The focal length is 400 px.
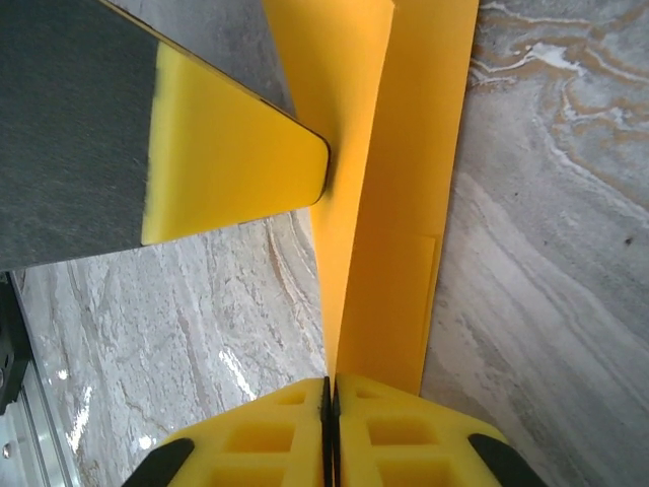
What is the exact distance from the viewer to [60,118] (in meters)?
0.069

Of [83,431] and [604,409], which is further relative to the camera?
[83,431]

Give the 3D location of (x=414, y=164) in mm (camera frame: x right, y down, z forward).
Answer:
(19, -17, 86)

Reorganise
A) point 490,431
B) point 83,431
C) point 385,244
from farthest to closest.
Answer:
point 83,431
point 385,244
point 490,431

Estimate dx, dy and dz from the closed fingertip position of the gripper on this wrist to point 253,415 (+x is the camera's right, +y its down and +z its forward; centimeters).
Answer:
(-1.4, -0.4, -2.2)

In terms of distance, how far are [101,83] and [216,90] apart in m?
0.019

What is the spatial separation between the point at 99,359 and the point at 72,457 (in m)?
0.065

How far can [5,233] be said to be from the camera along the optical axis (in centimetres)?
7.3

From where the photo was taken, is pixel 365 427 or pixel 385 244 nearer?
pixel 365 427

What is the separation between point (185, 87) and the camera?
0.068 meters

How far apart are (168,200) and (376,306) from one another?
0.049 m

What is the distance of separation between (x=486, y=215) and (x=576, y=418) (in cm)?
4.1

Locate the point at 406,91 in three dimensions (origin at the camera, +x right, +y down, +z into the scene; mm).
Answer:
(17, -33, 85)

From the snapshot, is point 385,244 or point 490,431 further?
point 385,244

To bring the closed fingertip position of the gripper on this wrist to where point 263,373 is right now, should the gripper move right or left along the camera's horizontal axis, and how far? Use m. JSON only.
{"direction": "left", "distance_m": 0.021}

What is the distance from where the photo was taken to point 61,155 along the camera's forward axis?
0.230 feet

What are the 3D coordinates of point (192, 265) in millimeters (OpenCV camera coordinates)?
(-52, 8, 153)

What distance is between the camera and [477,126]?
0.282ft

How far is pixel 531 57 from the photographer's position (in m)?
0.080

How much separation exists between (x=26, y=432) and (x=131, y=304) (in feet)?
0.573

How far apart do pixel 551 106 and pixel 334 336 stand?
68 millimetres

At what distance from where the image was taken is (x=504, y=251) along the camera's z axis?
0.081 m

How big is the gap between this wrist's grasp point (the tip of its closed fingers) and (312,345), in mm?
20

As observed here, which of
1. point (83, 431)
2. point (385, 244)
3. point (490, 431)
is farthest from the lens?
point (83, 431)

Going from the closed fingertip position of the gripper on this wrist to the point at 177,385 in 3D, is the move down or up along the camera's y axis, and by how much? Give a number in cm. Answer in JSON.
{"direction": "down", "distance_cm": 2.0}

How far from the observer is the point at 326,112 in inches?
4.16

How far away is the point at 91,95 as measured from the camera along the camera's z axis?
68 millimetres
